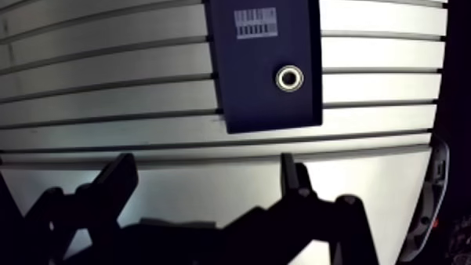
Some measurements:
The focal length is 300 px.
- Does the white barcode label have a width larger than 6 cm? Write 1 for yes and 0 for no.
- 0
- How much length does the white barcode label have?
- About 5.1 cm.
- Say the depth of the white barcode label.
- About 35.1 cm.
